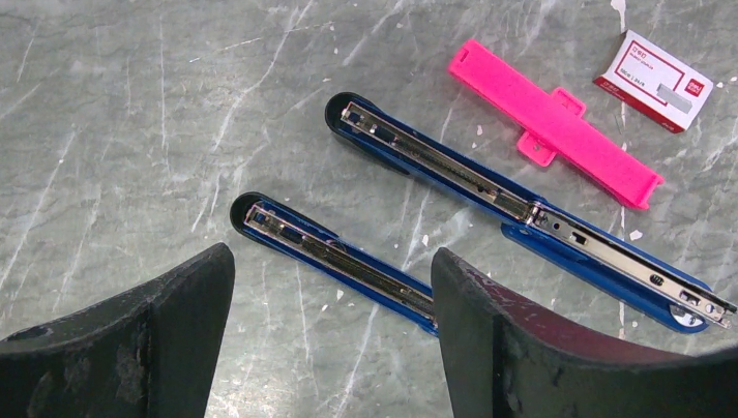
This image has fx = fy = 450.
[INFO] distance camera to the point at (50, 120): 284 mm
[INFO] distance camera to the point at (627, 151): 311 mm
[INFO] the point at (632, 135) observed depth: 312 mm
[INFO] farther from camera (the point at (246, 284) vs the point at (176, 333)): The point at (246, 284)
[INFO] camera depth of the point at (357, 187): 298 mm
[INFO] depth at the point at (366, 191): 298 mm
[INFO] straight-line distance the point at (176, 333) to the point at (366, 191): 207 mm
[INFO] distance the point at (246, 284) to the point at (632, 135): 281 mm
